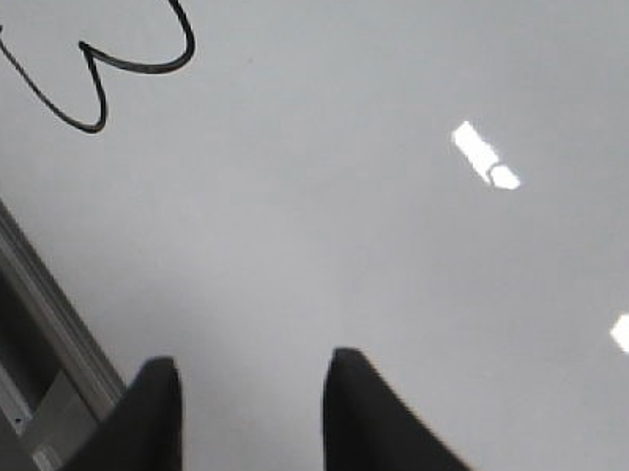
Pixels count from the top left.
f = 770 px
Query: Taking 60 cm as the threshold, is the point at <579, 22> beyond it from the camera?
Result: No
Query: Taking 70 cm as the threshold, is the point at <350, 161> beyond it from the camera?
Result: No
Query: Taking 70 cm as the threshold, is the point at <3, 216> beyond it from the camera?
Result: No
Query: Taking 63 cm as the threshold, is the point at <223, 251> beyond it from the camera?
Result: No
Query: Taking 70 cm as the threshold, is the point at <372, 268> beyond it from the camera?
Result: No
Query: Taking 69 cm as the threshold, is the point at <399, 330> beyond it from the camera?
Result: No
